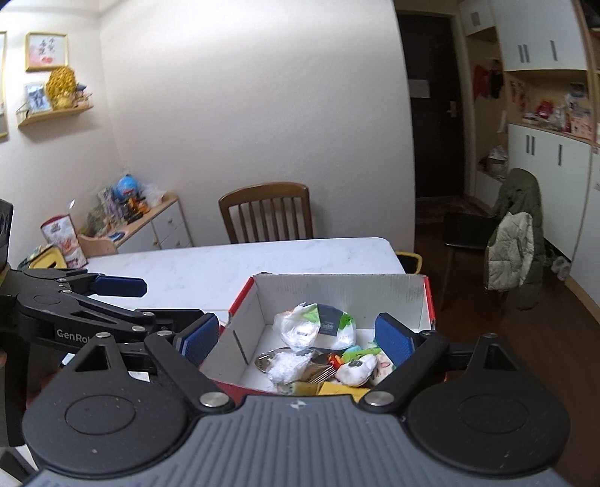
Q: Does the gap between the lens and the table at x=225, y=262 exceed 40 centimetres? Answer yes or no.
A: yes
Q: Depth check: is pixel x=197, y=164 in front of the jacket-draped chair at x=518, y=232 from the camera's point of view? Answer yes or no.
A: no
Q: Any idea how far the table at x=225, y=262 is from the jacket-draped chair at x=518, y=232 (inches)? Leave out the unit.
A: 47.4
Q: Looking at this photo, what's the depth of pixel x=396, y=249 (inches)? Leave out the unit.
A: 60.4
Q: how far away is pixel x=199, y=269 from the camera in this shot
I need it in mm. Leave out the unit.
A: 735
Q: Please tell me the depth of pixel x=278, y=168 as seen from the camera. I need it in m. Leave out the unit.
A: 1.371
